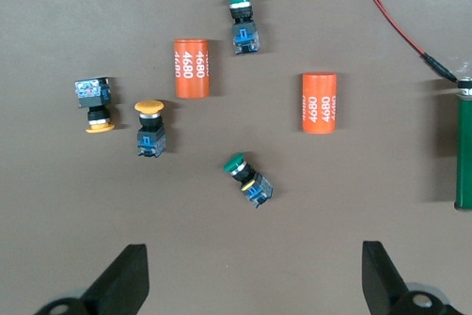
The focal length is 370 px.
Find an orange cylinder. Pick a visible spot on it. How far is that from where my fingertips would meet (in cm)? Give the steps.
Where the fingertips would meet: pixel (257, 251), depth ≈ 16.4 cm
Orange cylinder: pixel (318, 85), depth ≈ 48.5 cm
Forward = object depth - fingertip depth = 48.5 - 16.4 = 32.1 cm
Right of the fingertips ≈ 6.1 cm
Down from the fingertips ≈ -10.0 cm
Distance = sqrt(forward^2 + right^2 + down^2) = sqrt(32.1^2 + 6.1^2 + (-10.0)^2) = 34.2 cm
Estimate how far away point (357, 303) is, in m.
0.602
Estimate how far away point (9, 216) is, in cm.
59.4
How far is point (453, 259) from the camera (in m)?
0.577
